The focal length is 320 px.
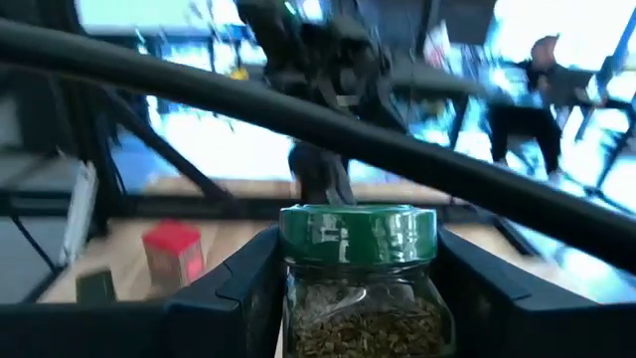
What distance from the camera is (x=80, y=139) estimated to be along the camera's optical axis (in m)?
0.48

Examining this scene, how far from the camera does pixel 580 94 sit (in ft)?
7.98

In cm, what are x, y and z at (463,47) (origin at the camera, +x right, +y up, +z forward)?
(112.1, 106.0, 253.9)

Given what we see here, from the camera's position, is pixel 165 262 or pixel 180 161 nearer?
pixel 165 262

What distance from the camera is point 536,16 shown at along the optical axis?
97.41 inches

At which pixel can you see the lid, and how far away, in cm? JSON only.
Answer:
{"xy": [358, 236], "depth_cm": 7.2}

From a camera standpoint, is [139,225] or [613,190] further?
[613,190]

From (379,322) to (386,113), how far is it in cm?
32.8

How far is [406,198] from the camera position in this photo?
697 mm

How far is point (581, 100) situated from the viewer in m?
2.44

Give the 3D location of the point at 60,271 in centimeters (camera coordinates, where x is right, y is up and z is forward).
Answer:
(-36.9, -12.9, 44.6)

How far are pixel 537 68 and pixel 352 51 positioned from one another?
2.74 meters

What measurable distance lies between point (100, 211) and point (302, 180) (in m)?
0.35

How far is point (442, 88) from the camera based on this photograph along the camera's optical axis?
40.13 inches

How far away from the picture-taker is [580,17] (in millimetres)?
2440

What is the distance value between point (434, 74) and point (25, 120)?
2335 mm

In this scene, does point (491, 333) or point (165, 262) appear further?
point (165, 262)

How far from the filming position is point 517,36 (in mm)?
2531
